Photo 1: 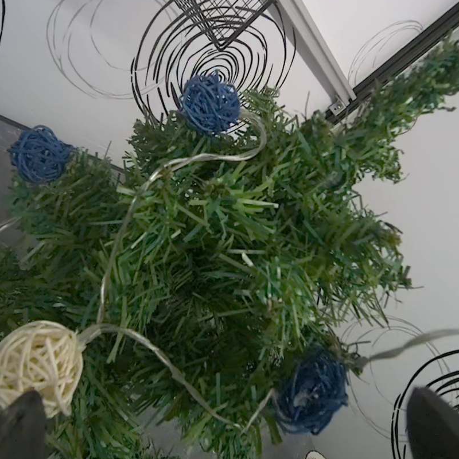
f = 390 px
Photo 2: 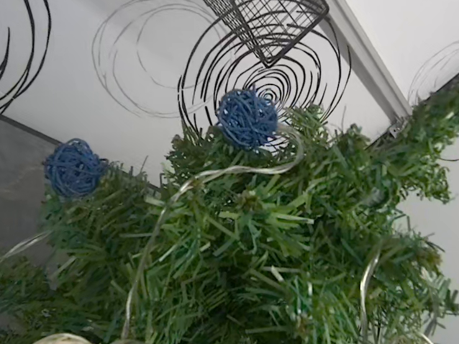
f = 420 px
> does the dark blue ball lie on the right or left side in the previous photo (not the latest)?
right
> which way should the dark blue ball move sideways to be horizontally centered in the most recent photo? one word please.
right
